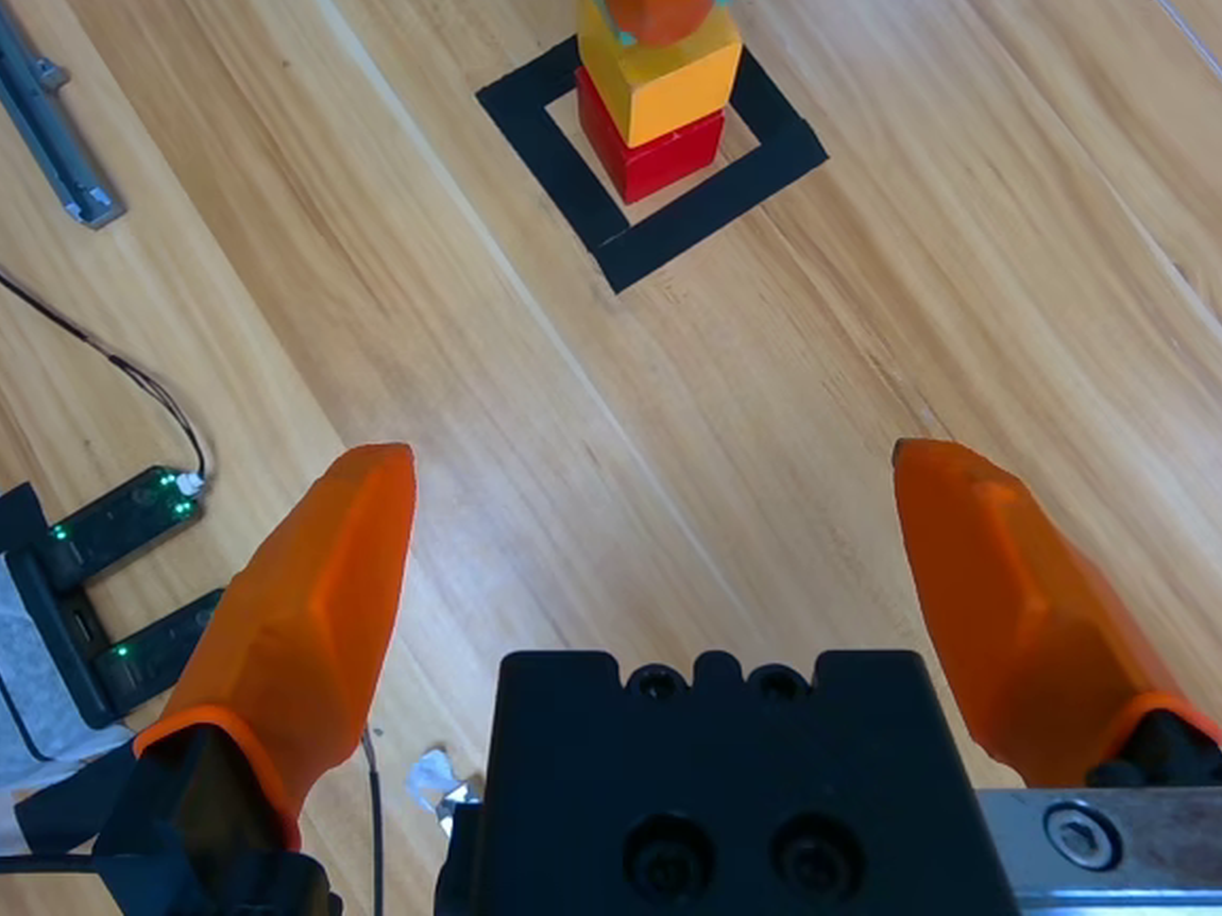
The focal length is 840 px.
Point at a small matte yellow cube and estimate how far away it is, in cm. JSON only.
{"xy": [657, 92], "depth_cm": 26.0}
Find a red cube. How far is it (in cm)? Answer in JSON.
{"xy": [638, 171], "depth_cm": 30.6}
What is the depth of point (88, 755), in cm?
29.4
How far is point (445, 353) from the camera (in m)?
0.323
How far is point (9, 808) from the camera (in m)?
0.301
